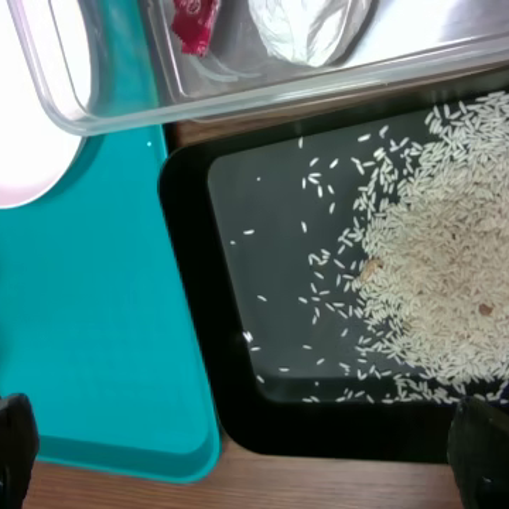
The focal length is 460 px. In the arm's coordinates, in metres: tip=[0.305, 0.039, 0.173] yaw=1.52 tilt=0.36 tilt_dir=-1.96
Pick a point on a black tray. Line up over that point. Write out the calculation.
Black tray: at (231, 181)
Going straight down, the gripper lands at: (349, 223)
Offset right in the image ≈ -0.071 m
Offset up in the image ≈ 0.018 m
Image right, in the arm's axes = (cos(yaw), sin(yaw)) = (cos(1.52), sin(1.52)) = (0.051, 0.999)
Image up, in the arm's axes = (-sin(yaw), cos(yaw)) = (-0.999, 0.051)
Move = offset right × image right + offset up × image up = -0.071 × (0.051, 0.999) + 0.018 × (-0.999, 0.051) = (-0.022, -0.070) m
New position = tip + move = (0.305, 0.039) + (-0.022, -0.070) = (0.283, -0.031) m
Length of the move = √((-0.022)² + (-0.070)²) = 0.073 m
Lined up already (within 0.02 m)? 0.073 ≥ 0.02, so no
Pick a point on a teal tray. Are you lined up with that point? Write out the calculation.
Teal tray: at (54, 270)
Going straight down, the gripper lands at: (349, 223)
Offset right in the image ≈ -0.214 m
Offset up in the image ≈ -0.057 m
Image right, in the arm's axes = (cos(yaw), sin(yaw)) = (cos(1.52), sin(1.52)) = (0.051, 0.999)
Image up, in the arm's axes = (-sin(yaw), cos(yaw)) = (-0.999, 0.051)
Move = offset right × image right + offset up × image up = -0.214 × (0.051, 0.999) + (-0.057) × (-0.999, 0.051) = (0.046, -0.217) m
New position = tip + move = (0.305, 0.039) + (0.046, -0.217) = (0.351, -0.178) m
Length of the move = √(0.046² + (-0.217)²) = 0.222 m
Lined up (within 0.02 m)? 0.222 ≥ 0.02, so no
